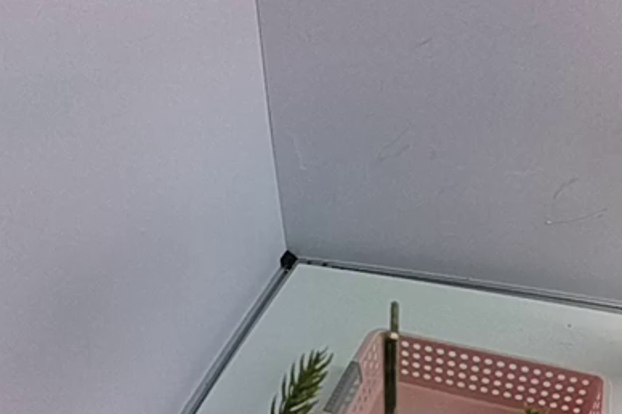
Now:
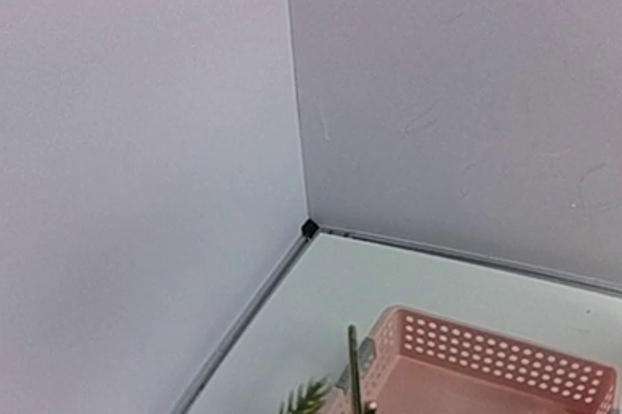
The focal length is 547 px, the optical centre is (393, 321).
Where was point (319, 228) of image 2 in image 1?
[298, 259]
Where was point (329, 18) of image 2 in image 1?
[300, 49]
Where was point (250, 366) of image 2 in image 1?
[237, 397]
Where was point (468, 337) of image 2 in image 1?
[453, 356]
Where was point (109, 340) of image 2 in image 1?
[96, 374]
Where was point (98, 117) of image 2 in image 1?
[79, 150]
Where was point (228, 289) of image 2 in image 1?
[211, 321]
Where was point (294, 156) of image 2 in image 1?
[270, 188]
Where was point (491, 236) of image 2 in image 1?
[469, 258]
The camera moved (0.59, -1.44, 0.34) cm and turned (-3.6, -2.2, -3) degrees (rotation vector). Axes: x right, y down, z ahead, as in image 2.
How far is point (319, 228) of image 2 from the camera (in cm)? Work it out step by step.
In image 1: (298, 259)
Lens distortion: small
Without the rotation = (298, 259) rotated by (3.6, 2.2, 3) degrees = (323, 220)
Parallax in y = 220 - 228 = -8 px, too small to triangulate
Depth ≈ 96.3 cm
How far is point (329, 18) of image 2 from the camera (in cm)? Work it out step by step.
In image 1: (300, 49)
Lens distortion: too large to triangulate
Depth ≈ 69.8 cm
